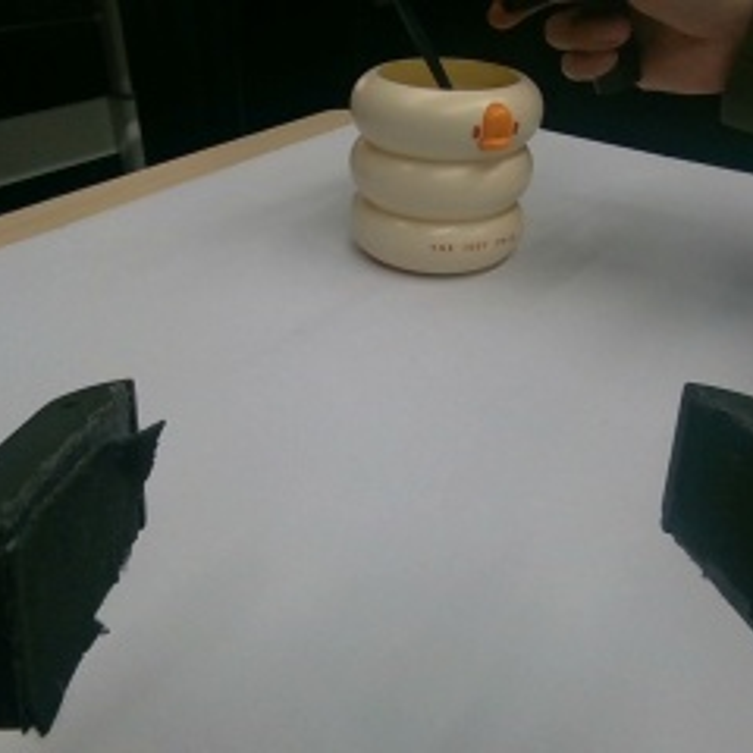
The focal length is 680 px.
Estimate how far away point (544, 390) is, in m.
0.30
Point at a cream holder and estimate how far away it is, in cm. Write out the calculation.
Location: (440, 155)
Endpoints: (352, 166), (531, 166)
Span in pixels = 531 - 352 = 179 px
Actual span ~ 9.6 cm
Depth = focal length * actual span / span in pixels = 680 * 9.6 / 179 = 36.5 cm
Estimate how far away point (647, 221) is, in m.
0.45
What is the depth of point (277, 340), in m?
0.33
